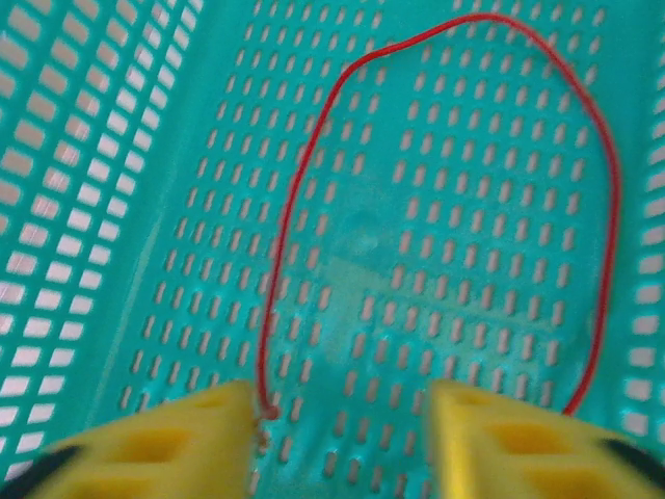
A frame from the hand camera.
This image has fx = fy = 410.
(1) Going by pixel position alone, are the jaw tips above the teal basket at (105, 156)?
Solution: no
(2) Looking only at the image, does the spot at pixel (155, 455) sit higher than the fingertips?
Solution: no
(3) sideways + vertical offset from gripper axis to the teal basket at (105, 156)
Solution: left 9.3 cm / up 3.5 cm
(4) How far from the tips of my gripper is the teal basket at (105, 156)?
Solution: about 13.6 cm
